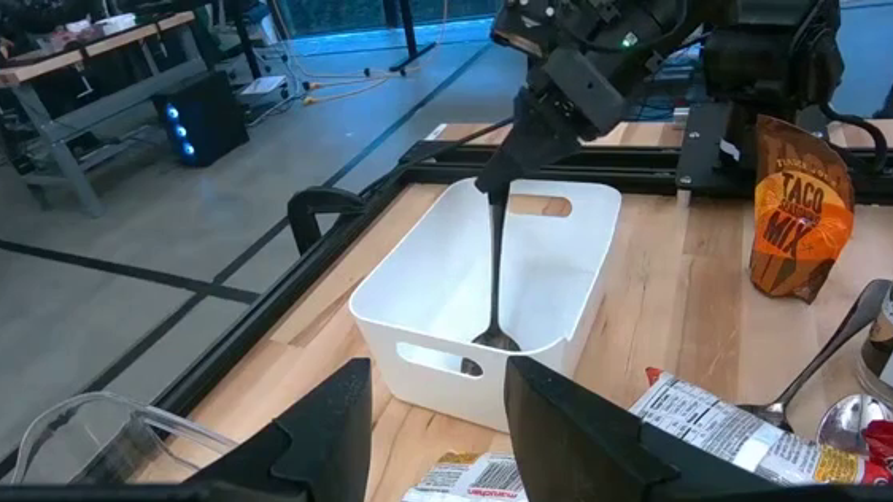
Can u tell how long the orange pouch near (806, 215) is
I'd guess 12 cm.
